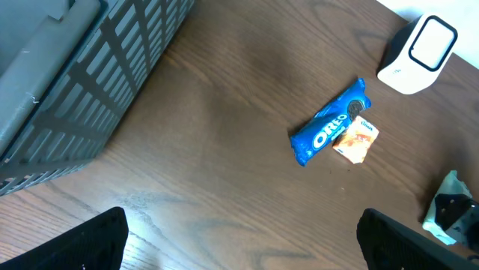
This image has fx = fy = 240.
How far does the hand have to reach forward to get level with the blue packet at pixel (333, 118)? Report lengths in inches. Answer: Approximately 12.4 in.
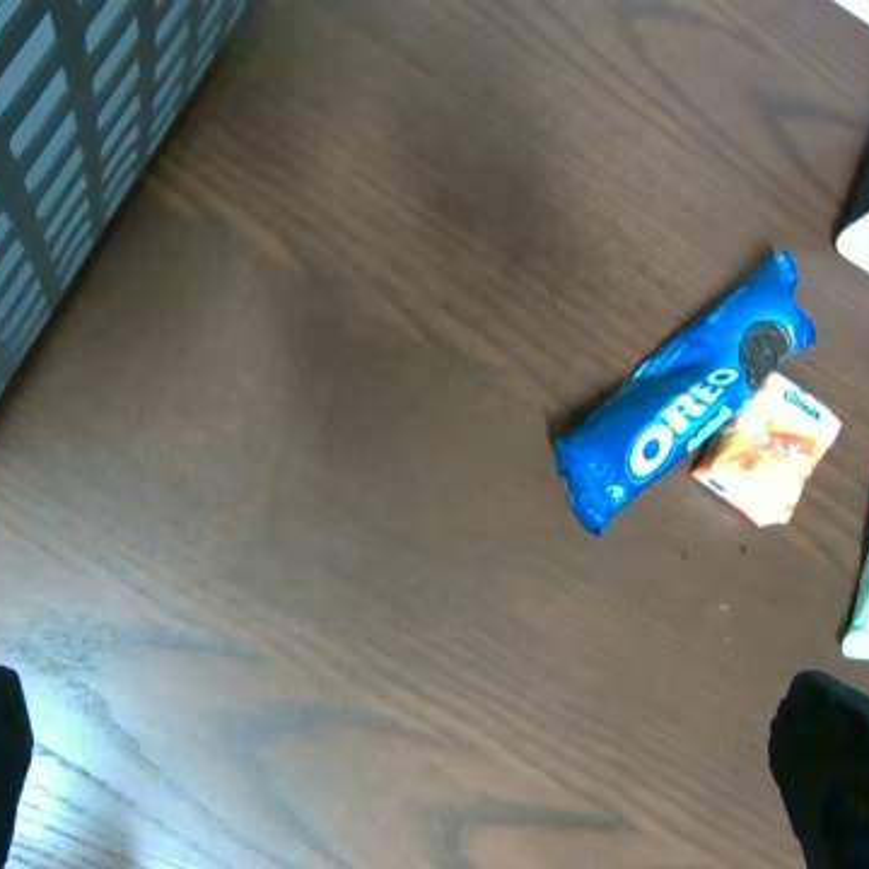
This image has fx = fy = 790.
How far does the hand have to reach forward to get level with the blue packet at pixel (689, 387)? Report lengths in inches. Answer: Approximately 12.2 in.
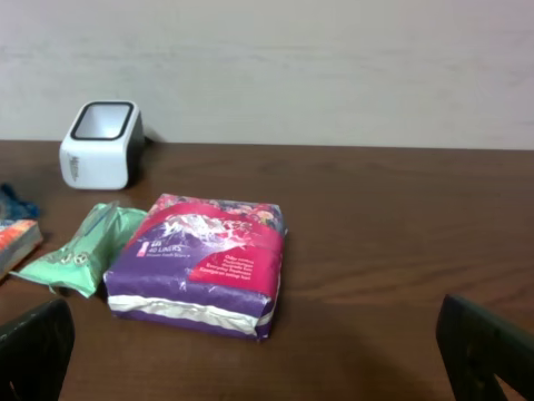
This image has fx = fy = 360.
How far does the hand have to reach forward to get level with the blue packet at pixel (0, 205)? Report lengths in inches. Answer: Approximately 10.6 in.
